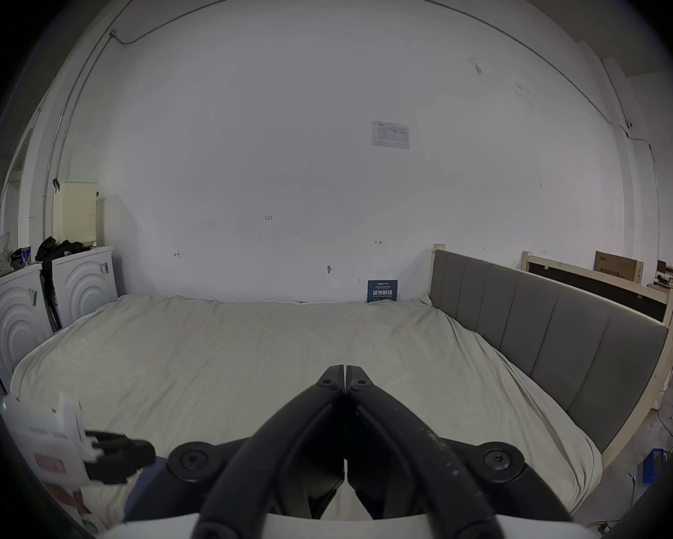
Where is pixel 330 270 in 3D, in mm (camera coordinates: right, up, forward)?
(-36, -3, 1212)

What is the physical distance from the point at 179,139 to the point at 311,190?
3.219 feet

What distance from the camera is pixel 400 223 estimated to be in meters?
1.176

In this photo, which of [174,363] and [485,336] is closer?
[174,363]

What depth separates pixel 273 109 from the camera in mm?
1022

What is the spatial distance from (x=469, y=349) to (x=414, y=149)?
1085 millimetres

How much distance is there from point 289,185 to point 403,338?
36.97 inches

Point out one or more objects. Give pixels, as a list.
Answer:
- grey padded headboard (561, 336)

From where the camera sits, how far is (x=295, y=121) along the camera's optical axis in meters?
1.046

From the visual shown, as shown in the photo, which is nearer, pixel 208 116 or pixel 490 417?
pixel 490 417

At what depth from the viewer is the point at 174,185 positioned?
107.9 cm

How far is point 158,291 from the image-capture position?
1.195 m

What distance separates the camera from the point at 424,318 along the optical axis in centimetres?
90.9

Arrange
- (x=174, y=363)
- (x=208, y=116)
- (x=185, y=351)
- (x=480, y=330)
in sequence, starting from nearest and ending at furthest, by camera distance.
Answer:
(x=174, y=363), (x=185, y=351), (x=480, y=330), (x=208, y=116)

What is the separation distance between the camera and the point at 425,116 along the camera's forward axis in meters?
1.051

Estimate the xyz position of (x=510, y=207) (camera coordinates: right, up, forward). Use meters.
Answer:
(1.203, 0.438, 1.167)

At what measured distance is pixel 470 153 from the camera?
109.8 cm

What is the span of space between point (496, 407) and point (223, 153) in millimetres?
1612
